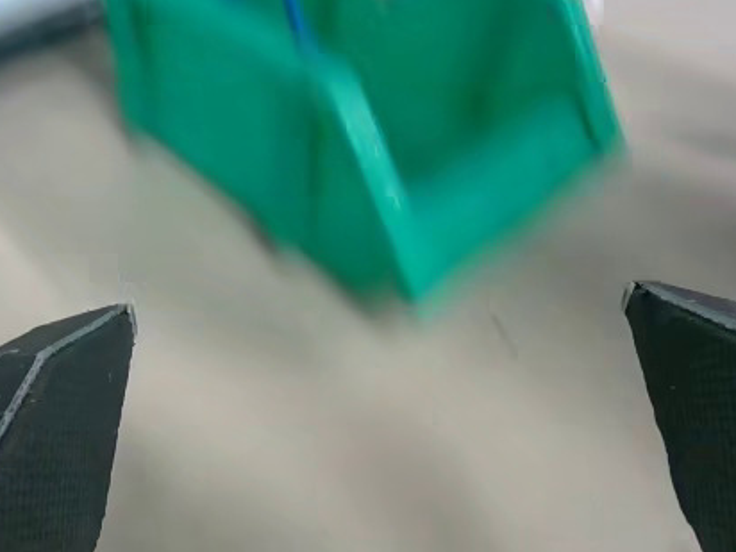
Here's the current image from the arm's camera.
Q: If I'm looking through this camera, how far away is the surface at (x=33, y=2)?
A: The surface at (x=33, y=2) appears at a camera distance of 27.3 cm.
Q: Give me the range from the camera to the surface at (x=424, y=508).
A: The image puts the surface at (x=424, y=508) at a depth of 16.8 cm.
Q: nearer the camera? the surface at (x=24, y=531) or the bin at (x=352, y=159)
A: Of the surface at (x=24, y=531) and the bin at (x=352, y=159), the camera is closer to the surface at (x=24, y=531).
